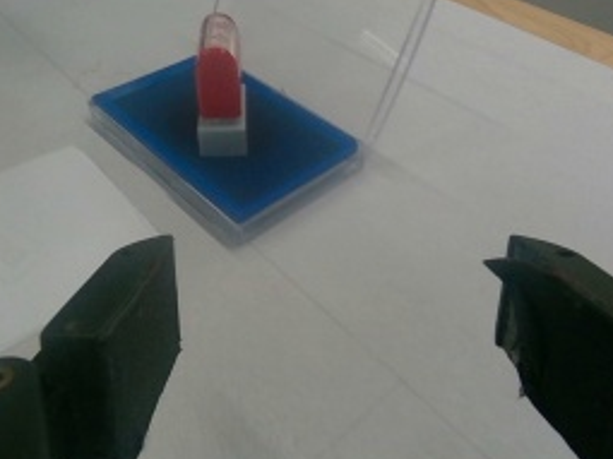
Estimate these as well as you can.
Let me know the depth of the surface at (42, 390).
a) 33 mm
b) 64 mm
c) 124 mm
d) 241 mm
b)
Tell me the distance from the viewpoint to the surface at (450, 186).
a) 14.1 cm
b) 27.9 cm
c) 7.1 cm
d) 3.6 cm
b)
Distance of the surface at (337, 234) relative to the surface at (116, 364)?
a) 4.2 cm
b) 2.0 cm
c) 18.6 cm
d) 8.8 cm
c)
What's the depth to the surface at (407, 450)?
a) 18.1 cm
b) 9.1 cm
a)
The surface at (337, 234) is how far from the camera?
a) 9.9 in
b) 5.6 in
a)
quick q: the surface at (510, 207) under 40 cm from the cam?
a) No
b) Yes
b)
